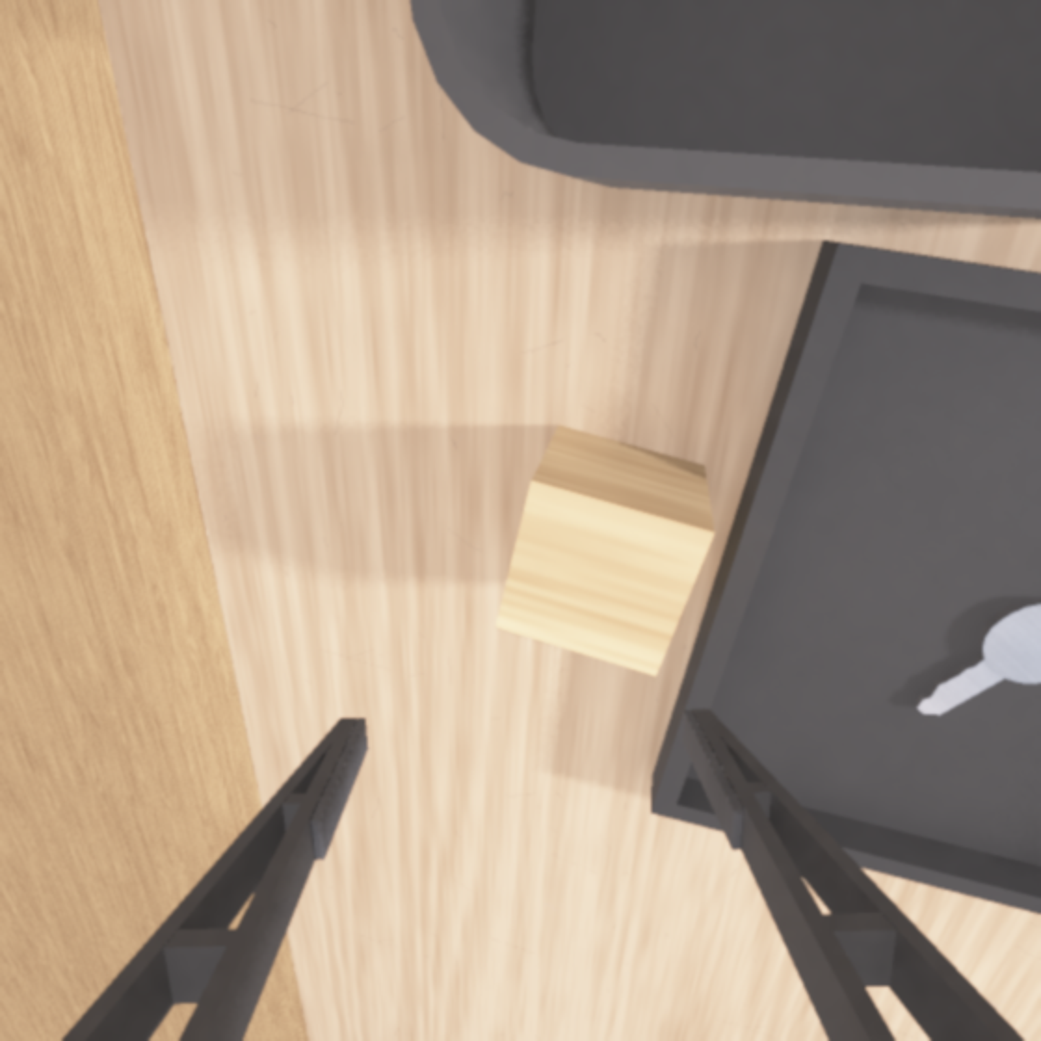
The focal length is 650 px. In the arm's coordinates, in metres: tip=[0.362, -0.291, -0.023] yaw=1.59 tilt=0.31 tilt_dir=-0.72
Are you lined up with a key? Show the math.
Key: at (997, 658)
Where the gripper would land: (556, 612)
Offset right in the image ≈ 0.115 m
Offset up in the image ≈ -0.025 m
Image right, in the arm's axes = (cos(yaw), sin(yaw)) = (cos(1.59), sin(1.59)) = (-0.019, 1.000)
Image up, in the arm's axes = (-sin(yaw), cos(yaw)) = (-1.000, -0.019)
Move = offset right × image right + offset up × image up = 0.115 × (-0.019, 1.000) + (-0.025) × (-1.000, -0.019) = (0.023, 0.115) m
Goal = tip + move = (0.362, -0.291) + (0.023, 0.115) = (0.385, -0.176) m
Length of the move = √(0.023² + 0.115²) = 0.117 m
Lined up (within 0.02 m)? 0.117 ≥ 0.02, so no
